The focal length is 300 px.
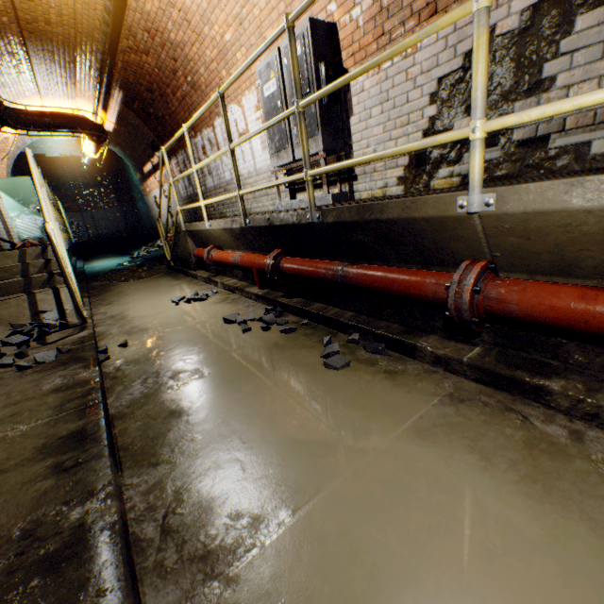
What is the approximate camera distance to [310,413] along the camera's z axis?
1.58 m

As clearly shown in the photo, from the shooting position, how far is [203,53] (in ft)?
17.1

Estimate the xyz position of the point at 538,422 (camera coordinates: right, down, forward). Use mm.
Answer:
(1034, 526, 1321)

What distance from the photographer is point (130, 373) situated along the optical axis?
2.33 m

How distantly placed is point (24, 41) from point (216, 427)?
8918mm

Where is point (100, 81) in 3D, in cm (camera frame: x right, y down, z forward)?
(-458, -501, 686)

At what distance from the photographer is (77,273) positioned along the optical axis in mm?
8102

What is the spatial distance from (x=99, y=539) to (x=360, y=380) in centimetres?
134

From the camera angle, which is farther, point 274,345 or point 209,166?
point 209,166

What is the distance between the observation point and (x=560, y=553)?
0.86 meters

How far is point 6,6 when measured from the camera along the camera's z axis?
16.5 ft

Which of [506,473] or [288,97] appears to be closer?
[506,473]

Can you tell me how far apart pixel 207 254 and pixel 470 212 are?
157 inches

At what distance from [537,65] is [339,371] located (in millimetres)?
2561

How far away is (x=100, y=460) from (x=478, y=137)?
2.16 m

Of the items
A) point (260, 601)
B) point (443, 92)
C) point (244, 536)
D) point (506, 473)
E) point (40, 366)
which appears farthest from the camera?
point (443, 92)

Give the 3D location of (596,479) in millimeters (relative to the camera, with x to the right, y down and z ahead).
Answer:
(1023, 617, 1048)

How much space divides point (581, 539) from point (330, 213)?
80.1 inches

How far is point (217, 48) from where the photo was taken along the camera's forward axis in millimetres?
4922

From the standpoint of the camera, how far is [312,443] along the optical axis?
4.56 ft

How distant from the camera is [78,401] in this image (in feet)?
5.84

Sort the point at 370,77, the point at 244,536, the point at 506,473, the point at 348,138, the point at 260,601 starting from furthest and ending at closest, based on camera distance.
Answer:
the point at 348,138
the point at 370,77
the point at 506,473
the point at 244,536
the point at 260,601

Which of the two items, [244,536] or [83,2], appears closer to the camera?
[244,536]
